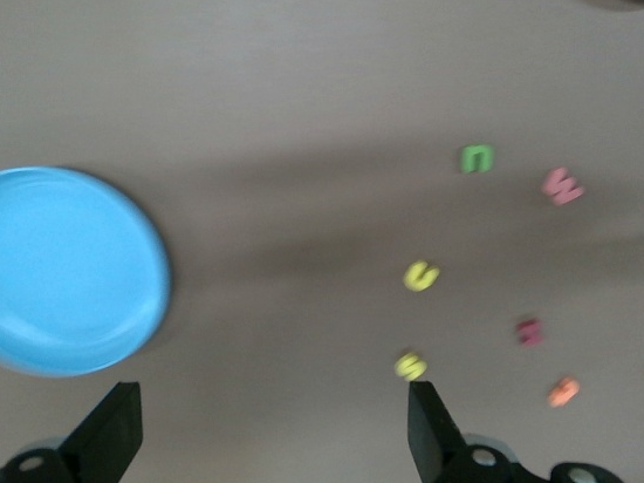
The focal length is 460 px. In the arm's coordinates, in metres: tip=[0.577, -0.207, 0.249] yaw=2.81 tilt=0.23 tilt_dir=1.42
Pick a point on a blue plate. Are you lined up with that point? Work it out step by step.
Blue plate: pixel (49, 279)
Spot straight below the gripper: (279, 199)
Error right in the picture ≈ -0.216 m
Error up in the picture ≈ -0.066 m
Picture right, in the arm's axes = (cos(yaw), sin(yaw)) = (cos(2.81), sin(2.81)) = (-0.946, 0.326)
Picture up, in the arm's axes = (-sin(yaw), cos(yaw)) = (-0.326, -0.946)
Move = error right · picture right + error up · picture up = -0.216 · (-0.946, 0.326) + (-0.066) · (-0.326, -0.946) = (0.226, -0.008) m
Target = tip + move = (0.577, -0.207) + (0.226, -0.008) = (0.803, -0.215) m
Distance to move = √(0.226² + (-0.008)²) = 0.226 m
Lined up (within 0.02 m)? 0.226 ≥ 0.02, so no
